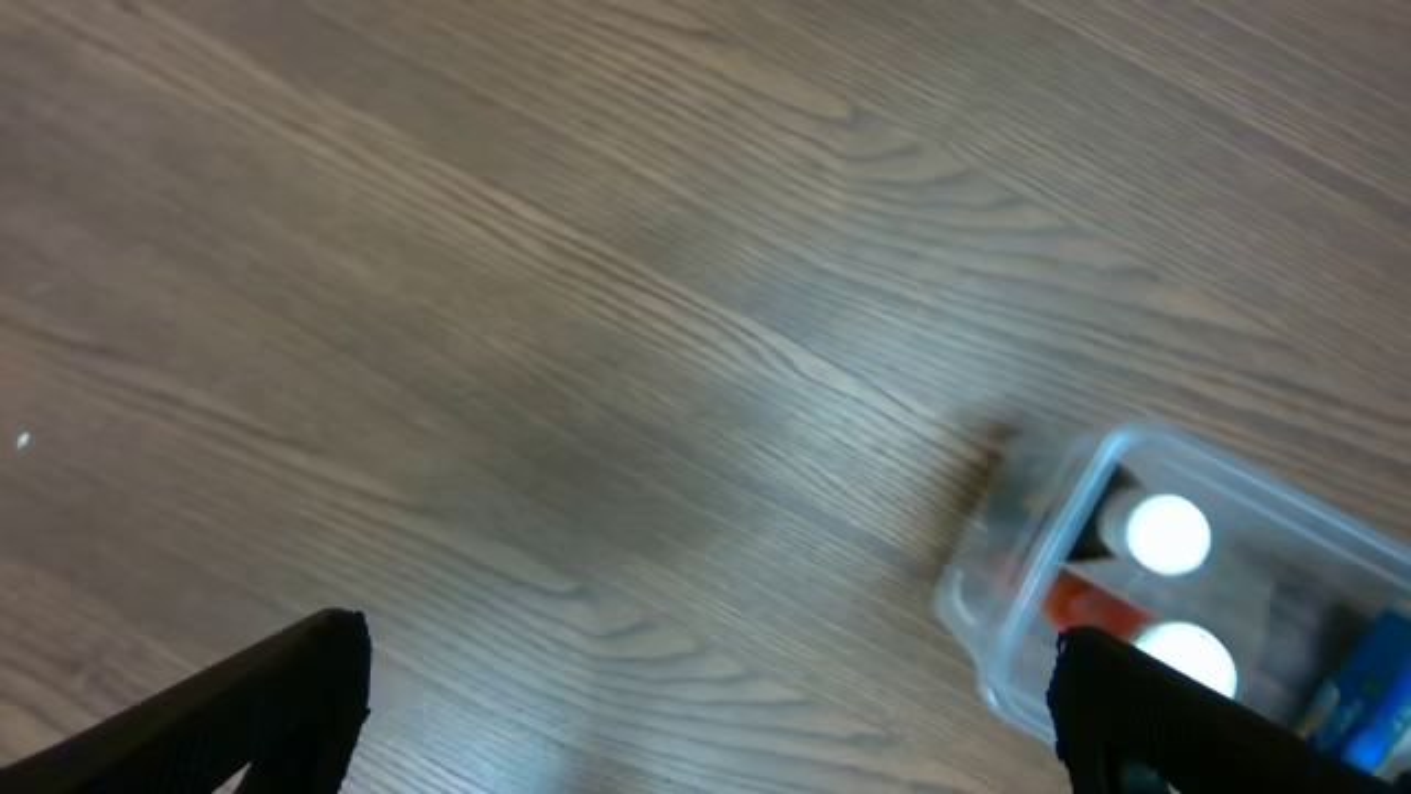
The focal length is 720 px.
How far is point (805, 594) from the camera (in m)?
0.374
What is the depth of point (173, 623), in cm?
36.5
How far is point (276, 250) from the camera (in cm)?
36.2
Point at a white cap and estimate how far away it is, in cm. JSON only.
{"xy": [1178, 642], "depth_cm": 23.5}
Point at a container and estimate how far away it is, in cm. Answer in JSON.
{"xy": [1301, 574], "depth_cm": 38.0}
